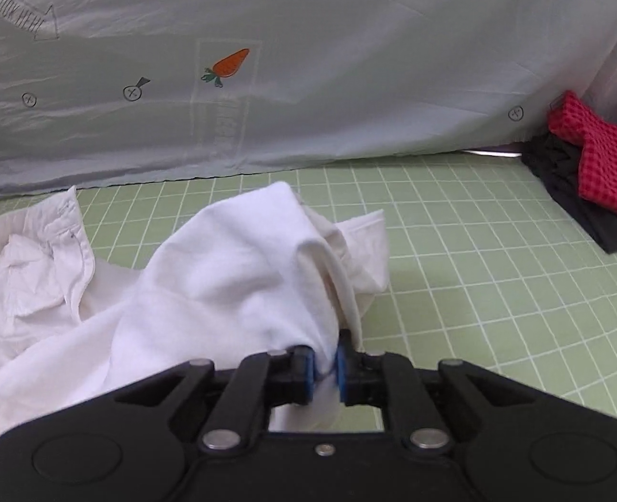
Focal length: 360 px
- Taking 0.15 metres as the threshold, is the grey carrot-print sheet located at column 320, row 37 beyond it from the camera? True or false?
= True
- At what distance from the camera does the spot at column 565, row 57 appear in m? A rough figure will do. Just the number.
= 0.36
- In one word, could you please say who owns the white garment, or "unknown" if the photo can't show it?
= Unknown
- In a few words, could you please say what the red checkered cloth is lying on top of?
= A black cloth
- Work out how far the black garment located at column 613, row 229 is from the camera's viewpoint. [m] A rough figure will do. Just the number.
= 0.36
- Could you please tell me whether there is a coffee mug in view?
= No, there is no coffee mug in view.
- Which of these is closer to the viewer: the spot at column 377, row 7 or the spot at column 564, row 350?
= spot at column 564, row 350
